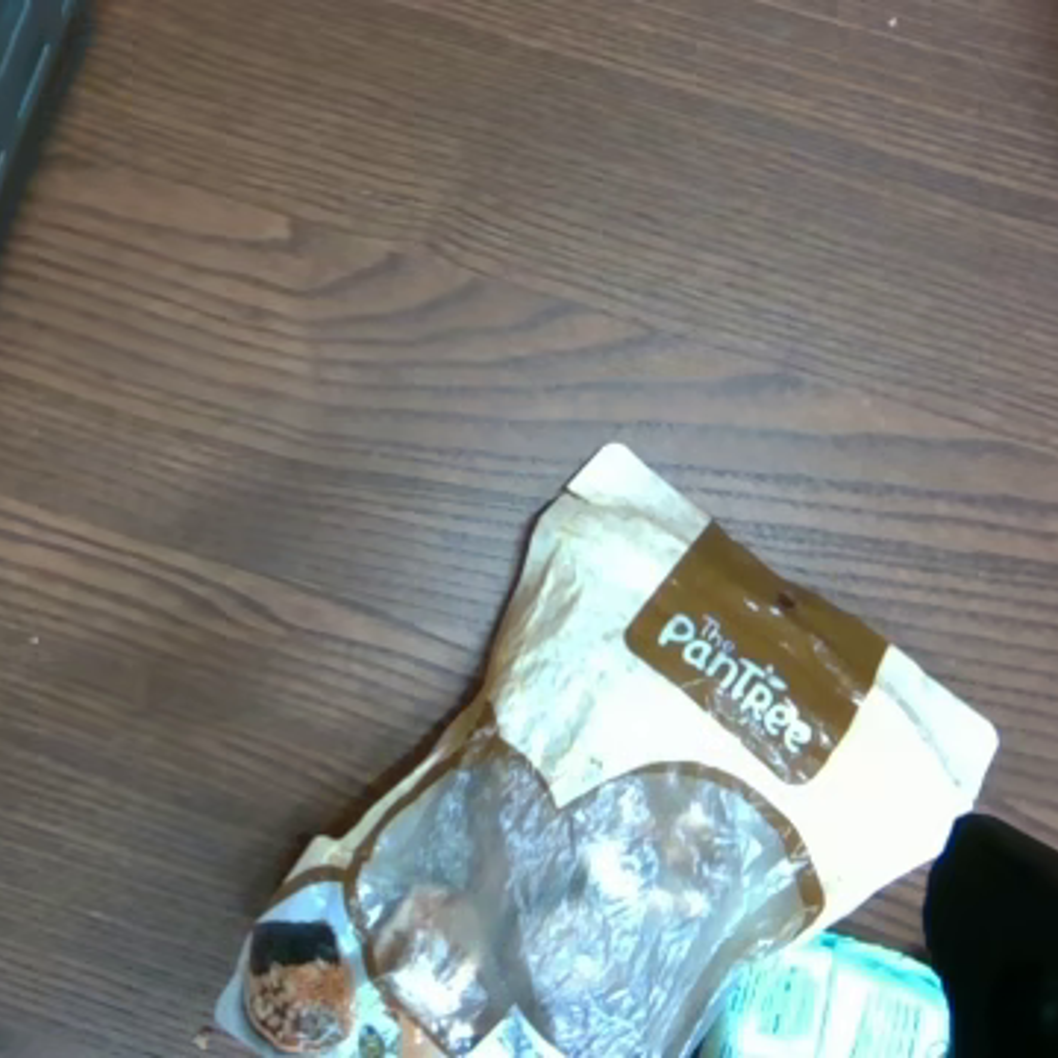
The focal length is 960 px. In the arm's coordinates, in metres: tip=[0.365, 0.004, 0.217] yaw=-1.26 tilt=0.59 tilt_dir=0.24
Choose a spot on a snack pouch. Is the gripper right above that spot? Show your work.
Snack pouch: at (703, 765)
Where the gripper would land: (382, 719)
Error right in the image ≈ 0.095 m
Error up in the image ≈ -0.011 m
Image right, in the arm's axes = (cos(yaw), sin(yaw)) = (cos(-1.26), sin(-1.26)) = (0.306, -0.952)
Image up, in the arm's axes = (-sin(yaw), cos(yaw)) = (0.952, 0.306)
Move = error right · image right + error up · image up = 0.095 · (0.306, -0.952) + (-0.011) · (0.952, 0.306) = (0.019, -0.094) m
Target = tip + move = (0.365, 0.004) + (0.019, -0.094) = (0.384, -0.090) m
Distance to move = √(0.019² + (-0.094)²) = 0.096 m
Lined up (within 0.02 m)? 0.096 ≥ 0.02, so no
